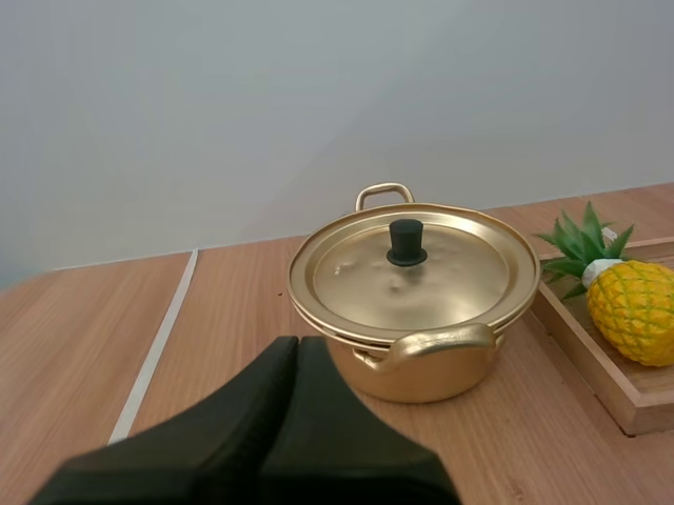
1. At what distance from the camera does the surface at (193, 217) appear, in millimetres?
Close to 475 mm.
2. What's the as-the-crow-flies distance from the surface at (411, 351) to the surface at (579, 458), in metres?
Approximately 0.126 m.
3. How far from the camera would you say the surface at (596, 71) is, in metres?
It's roughly 0.431 m from the lens.
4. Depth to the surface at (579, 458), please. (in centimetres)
It's 22.7 cm away.
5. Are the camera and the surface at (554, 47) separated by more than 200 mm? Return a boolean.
True
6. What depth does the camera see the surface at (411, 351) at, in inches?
Looks like 7.6 in.
